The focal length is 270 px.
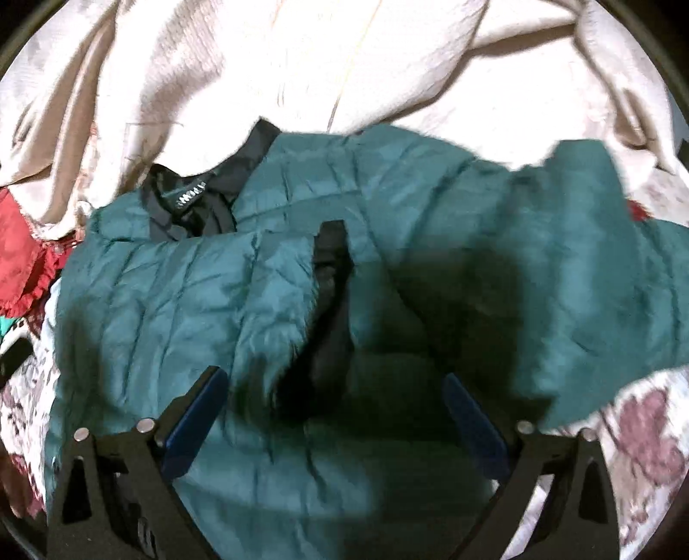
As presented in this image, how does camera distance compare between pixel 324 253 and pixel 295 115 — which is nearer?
pixel 324 253

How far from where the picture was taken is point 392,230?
15.1 centimetres

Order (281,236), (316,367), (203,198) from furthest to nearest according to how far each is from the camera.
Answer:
1. (203,198)
2. (281,236)
3. (316,367)

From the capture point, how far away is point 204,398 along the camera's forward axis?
0.278ft

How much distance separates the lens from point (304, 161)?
18.6 centimetres

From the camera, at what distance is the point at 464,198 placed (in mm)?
130

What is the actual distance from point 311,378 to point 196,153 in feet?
0.924

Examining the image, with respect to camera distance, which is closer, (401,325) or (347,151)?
(401,325)

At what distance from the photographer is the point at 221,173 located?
0.674 feet

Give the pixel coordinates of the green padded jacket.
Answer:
[181,302]

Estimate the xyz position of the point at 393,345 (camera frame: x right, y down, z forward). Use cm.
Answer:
(3.1, 2.7, 13.3)

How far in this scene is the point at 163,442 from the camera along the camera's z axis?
0.058 metres

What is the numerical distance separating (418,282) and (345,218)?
0.211 ft

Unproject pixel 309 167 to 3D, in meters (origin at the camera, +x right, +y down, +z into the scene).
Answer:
(-0.019, -0.096, 0.183)

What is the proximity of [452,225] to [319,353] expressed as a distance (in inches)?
3.87

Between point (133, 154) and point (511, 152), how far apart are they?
16.73 inches

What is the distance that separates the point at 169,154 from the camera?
230 mm

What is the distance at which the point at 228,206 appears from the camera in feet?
0.656
